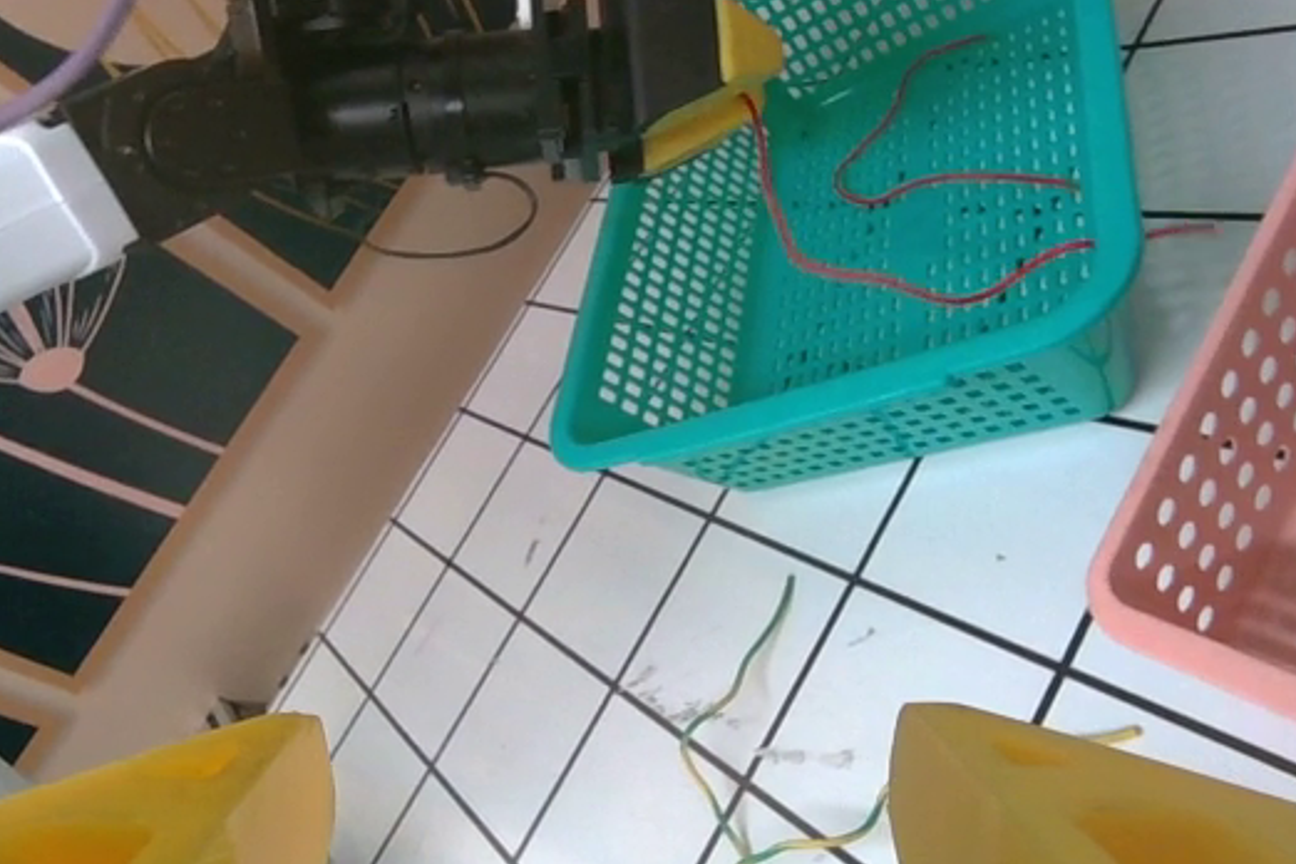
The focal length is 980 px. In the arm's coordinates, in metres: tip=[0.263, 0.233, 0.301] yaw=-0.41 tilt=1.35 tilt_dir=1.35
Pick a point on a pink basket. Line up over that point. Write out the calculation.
Pink basket: at (1237, 572)
Going straight down, the gripper lands: below the picture
Error right in the picture: about 0.045 m
Error up in the picture: about 0.144 m
Picture right, in the arm's axes = (cos(yaw), sin(yaw)) = (cos(-0.41), sin(-0.41)) = (0.917, -0.399)
Picture up, in the arm's axes = (-sin(yaw), cos(yaw)) = (0.399, 0.917)
Move = error right * picture right + error up * picture up = 0.045 * (0.917, -0.399) + 0.144 * (0.399, 0.917) = (0.099, 0.114) m
Goal = tip + move = (0.263, 0.233) + (0.099, 0.114) = (0.362, 0.347) m
Distance to move = sqrt(0.099^2 + 0.114^2) = 0.151 m
Lined up already (within 0.02 m)? 0.151 >= 0.02, so no
